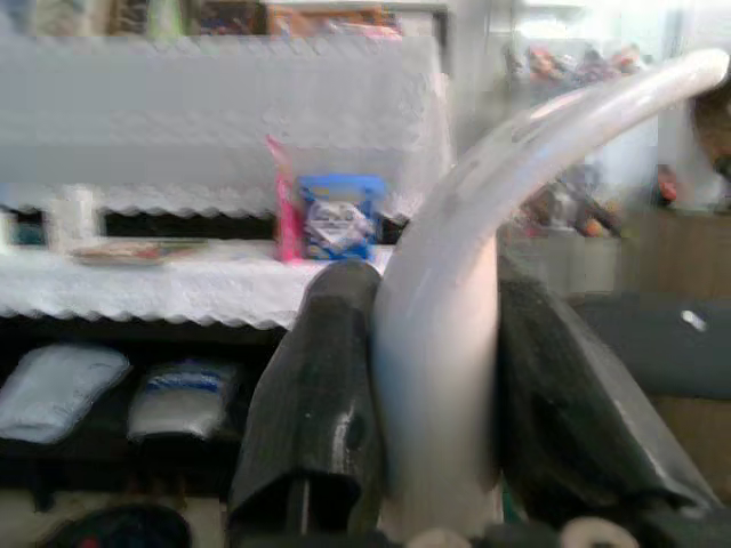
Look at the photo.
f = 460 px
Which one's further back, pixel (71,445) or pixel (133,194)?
pixel (133,194)
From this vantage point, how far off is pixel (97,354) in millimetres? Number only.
945
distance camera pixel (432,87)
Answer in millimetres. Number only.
998
